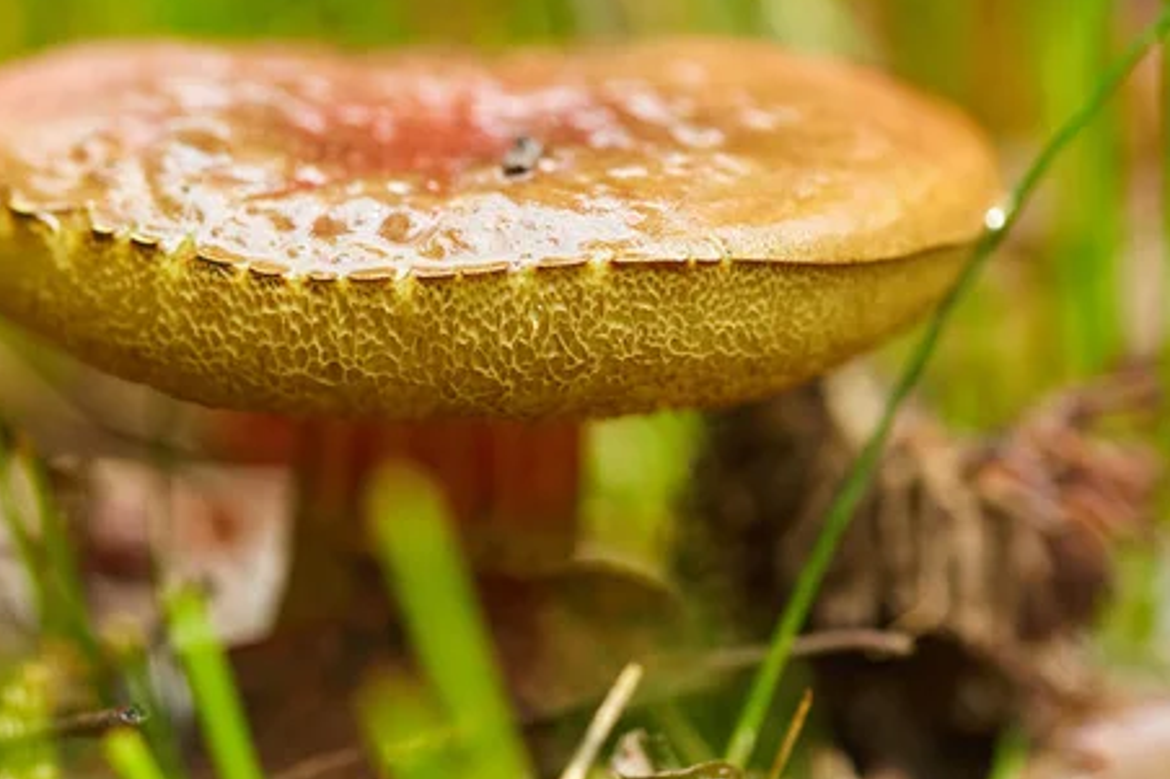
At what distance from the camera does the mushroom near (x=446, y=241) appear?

11 centimeters.

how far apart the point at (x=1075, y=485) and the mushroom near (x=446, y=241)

5 centimeters.

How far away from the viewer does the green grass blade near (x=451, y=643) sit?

12 centimeters.

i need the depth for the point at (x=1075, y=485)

14 centimeters.

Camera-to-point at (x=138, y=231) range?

11 centimeters.

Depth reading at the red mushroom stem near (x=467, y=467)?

14 centimeters.

